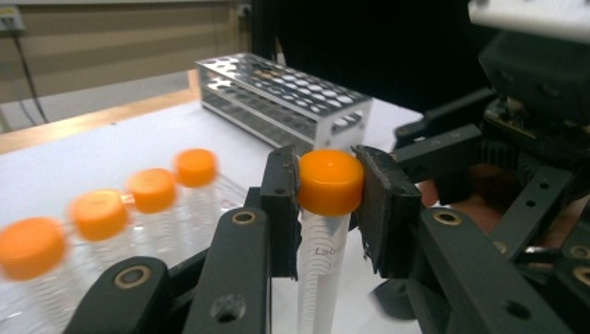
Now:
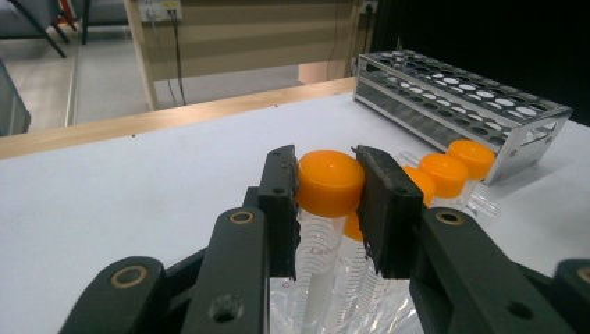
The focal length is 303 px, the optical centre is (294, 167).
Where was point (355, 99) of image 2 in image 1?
[203, 106]
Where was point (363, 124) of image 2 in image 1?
[208, 131]
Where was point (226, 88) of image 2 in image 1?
[106, 103]
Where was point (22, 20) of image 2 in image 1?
out of view
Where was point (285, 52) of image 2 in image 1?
[165, 59]
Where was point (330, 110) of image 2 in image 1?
[176, 121]
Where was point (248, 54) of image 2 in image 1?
[121, 65]
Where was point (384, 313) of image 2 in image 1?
hidden
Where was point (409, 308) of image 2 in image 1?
hidden
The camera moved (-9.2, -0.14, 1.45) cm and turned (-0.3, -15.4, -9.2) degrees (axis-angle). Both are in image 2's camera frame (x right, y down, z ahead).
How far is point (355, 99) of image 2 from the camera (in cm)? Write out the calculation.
Match in image 1: (203, 106)
Lens distortion: small
Without the rotation = (203, 106) rotated by (0.3, 15.4, 9.2) degrees = (297, 100)
Shift in x = 297 - 355 = -58 px
Pixels from centre = 297 - 294 = 3 px
Depth = (focal length * move right - pixels from centre * move ahead) / shift = (303 * (-9.2) - 3 * 1.45) / (-58) = (-2787.6 - 4.35) / (-58) = -2791.95 / (-58) = 48.1 cm
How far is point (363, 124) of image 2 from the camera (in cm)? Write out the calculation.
Match in image 1: (208, 131)
Lens distortion: small
Without the rotation = (208, 131) rotated by (0.3, 15.4, 9.2) degrees = (298, 124)
Shift in x = 298 - 363 = -65 px
Pixels from centre = 298 - 294 = 4 px
Depth = (focal length * move right - pixels from centre * move ahead) / shift = (303 * (-9.2) - 4 * 1.45) / (-65) = (-2787.6 - 5.8) / (-65) = -2793.4 / (-65) = 43.0 cm
